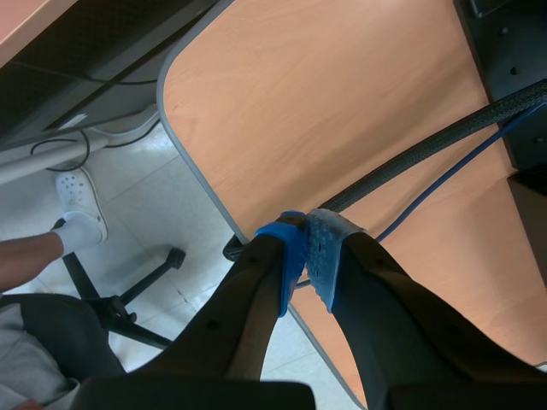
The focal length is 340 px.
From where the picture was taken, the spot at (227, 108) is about 29 centimetres away.
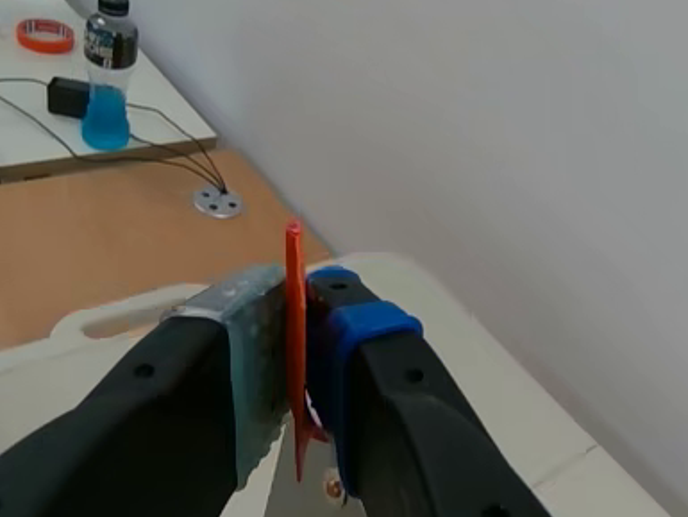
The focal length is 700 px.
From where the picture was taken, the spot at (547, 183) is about 71 centimetres away.
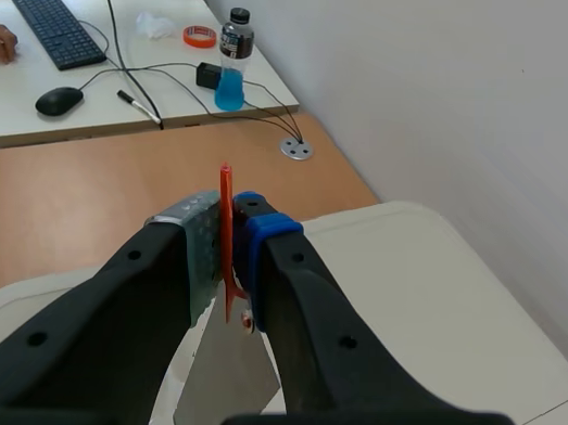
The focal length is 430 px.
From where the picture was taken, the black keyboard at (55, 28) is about 103 centimetres away.
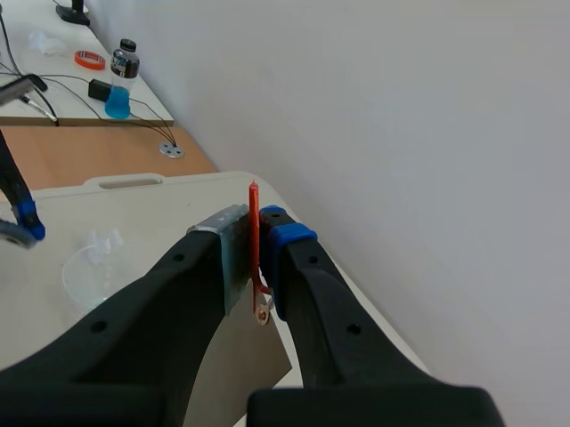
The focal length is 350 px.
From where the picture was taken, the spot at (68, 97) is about 99 centimetres away.
